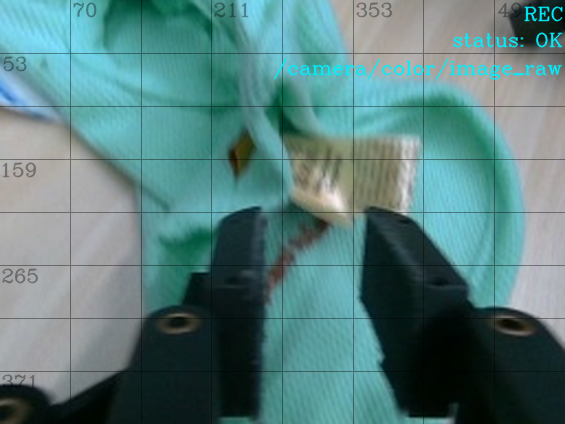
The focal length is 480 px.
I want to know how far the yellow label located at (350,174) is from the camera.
14.6 cm
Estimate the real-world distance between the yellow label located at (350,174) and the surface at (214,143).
4.9 cm
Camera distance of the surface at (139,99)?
17.1 cm
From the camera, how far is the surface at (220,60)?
17.5 cm
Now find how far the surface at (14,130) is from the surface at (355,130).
12.0 cm
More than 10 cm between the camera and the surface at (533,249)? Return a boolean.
true
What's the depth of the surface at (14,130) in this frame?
16.5 cm
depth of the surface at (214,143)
16.4 cm
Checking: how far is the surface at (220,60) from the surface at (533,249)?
13.2 cm
